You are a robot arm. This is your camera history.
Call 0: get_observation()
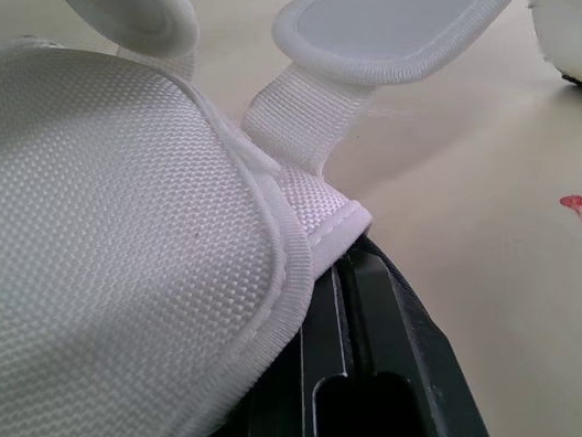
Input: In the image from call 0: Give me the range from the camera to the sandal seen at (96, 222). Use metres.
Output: 0.06m.
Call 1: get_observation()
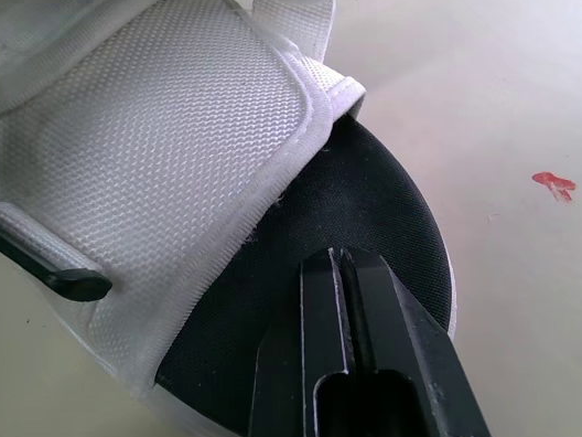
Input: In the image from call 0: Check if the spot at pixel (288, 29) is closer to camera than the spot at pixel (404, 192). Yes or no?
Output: Yes.
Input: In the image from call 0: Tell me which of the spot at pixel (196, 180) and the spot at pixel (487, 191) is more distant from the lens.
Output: The spot at pixel (487, 191).
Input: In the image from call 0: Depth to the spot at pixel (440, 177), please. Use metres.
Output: 0.13m.
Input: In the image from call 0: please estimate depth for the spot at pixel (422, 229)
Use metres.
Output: 0.11m.
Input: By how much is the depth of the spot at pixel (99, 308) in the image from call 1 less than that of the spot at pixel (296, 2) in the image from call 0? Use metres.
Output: 0.02m.
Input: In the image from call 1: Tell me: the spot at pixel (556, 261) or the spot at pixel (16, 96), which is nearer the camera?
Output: The spot at pixel (16, 96).
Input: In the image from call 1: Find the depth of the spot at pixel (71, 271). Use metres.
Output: 0.07m.
